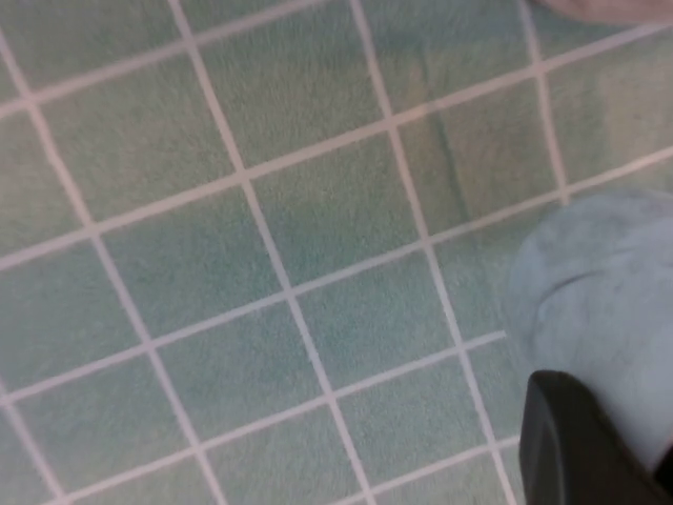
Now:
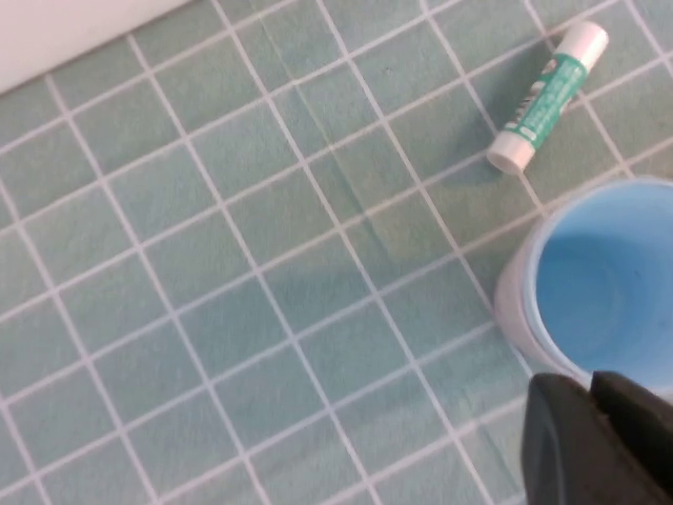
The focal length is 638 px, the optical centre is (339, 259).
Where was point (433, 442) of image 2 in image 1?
[354, 125]
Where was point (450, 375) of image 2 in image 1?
[400, 21]
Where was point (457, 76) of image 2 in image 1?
out of view
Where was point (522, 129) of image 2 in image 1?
out of view
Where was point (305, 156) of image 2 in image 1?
out of view
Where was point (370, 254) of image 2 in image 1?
out of view
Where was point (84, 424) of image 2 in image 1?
out of view
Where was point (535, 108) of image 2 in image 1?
out of view
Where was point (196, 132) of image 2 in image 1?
out of view
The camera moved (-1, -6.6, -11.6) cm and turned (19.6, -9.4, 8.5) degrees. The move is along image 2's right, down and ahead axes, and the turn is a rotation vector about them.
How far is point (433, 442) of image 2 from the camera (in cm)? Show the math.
In image 1: (354, 125)
Lens distortion: small
Corrected for the turn = (354, 125) rotated by (-19.6, 9.4, -8.5) degrees = (456, 336)
Parallax in y = 336 - 442 = -106 px
Pixels from centre = 336 - 259 = 77 px
Depth = (focal length * move down - pixels from centre * move ahead) / parallax = (638 * (-6.6) - 77 * (-11.6)) / (-106) = (-4210.8 - (-893.2)) / (-106) = -3317.6 / (-106) = 31.3 cm
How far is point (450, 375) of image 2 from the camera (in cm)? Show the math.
In image 1: (400, 21)
Lens distortion: small
Corrected for the turn = (400, 21) rotated by (-19.6, 9.4, -8.5) degrees = (482, 233)
Parallax in y = 233 - 375 = -142 px
Pixels from centre = 233 - 259 = -26 px
Depth = (focal length * move down - pixels from centre * move ahead) / parallax = (638 * (-6.6) - (-26) * (-11.6)) / (-142) = (-4210.8 - 301.6) / (-142) = -4512.4 / (-142) = 31.8 cm
